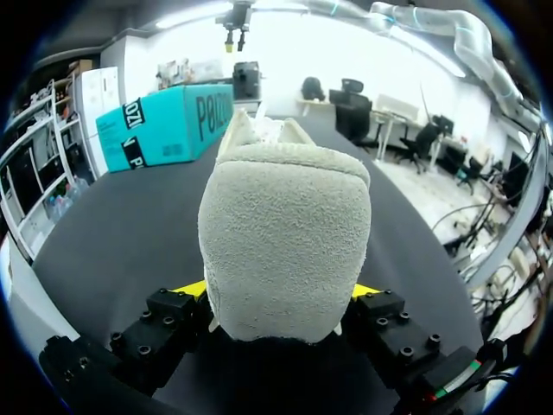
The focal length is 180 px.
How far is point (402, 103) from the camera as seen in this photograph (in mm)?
2452

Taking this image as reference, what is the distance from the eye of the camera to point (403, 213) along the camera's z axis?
218 millimetres

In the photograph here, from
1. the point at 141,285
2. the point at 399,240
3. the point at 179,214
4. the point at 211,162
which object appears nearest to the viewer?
the point at 141,285

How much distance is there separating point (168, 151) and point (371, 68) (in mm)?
3568

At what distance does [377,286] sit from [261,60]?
10.534ft

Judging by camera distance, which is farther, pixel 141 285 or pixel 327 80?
pixel 327 80

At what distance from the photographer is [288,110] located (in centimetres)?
270.4

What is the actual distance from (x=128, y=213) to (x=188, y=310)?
0.755ft

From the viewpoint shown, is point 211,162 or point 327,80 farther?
point 327,80

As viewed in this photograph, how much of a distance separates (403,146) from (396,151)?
18.7 centimetres

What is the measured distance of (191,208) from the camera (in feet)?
0.699

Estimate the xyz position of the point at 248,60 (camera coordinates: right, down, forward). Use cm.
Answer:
(-46.7, -241.3, 210.9)

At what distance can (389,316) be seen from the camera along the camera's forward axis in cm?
6.2

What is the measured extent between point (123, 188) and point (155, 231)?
0.631 ft

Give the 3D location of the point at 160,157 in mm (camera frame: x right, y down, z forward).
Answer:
(-250, -117, 317)

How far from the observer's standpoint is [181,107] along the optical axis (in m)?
0.259

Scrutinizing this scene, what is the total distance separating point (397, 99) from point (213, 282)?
3.953 m

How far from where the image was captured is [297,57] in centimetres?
213.4

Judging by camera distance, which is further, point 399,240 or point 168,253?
point 399,240

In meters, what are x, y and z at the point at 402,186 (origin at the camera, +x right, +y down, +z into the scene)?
(1.598, -0.340, 1.943)

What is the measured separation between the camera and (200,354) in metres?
0.086

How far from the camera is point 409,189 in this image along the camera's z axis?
1.886 metres

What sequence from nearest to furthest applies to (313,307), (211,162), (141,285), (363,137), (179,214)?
(313,307), (141,285), (179,214), (211,162), (363,137)
